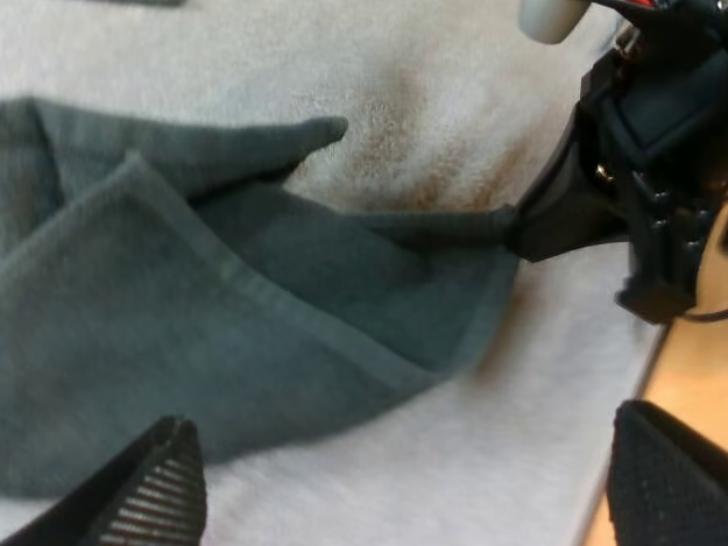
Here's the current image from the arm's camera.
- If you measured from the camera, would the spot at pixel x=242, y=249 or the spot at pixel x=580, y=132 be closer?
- the spot at pixel x=580, y=132
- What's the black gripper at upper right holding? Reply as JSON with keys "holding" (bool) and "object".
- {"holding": true, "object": "dark grey-green towel"}
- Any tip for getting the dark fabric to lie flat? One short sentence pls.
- Spread it by its corners and pull gently outward to open up the folds.
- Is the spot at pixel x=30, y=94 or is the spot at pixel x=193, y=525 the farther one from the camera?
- the spot at pixel x=30, y=94
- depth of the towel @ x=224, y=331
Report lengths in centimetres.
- 32.7 cm
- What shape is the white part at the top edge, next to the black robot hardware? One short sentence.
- It looks like a cylinder with a rounded end.
